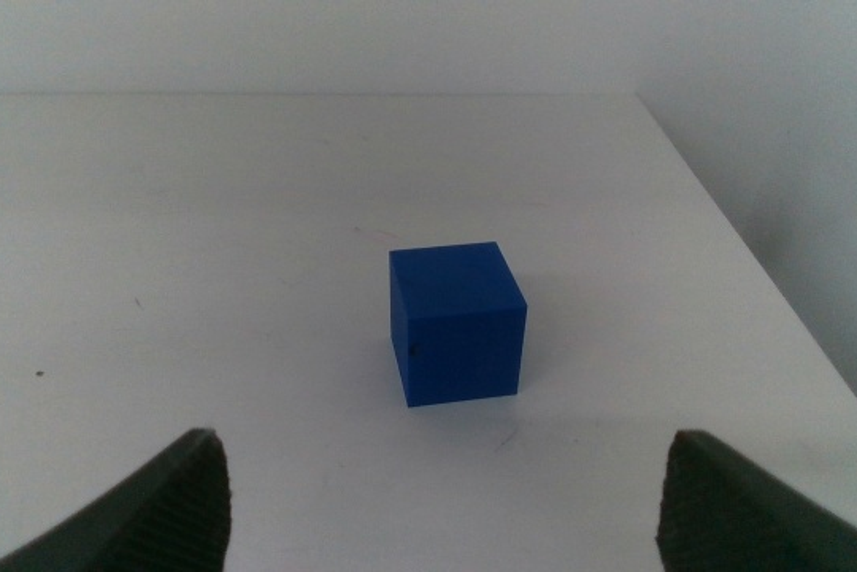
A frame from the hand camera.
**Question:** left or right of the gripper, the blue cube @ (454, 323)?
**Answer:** right

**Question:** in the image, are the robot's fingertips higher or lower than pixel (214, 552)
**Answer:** higher

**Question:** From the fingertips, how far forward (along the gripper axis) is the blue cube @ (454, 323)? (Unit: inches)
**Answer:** 6.5 in

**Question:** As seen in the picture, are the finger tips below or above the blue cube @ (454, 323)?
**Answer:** below

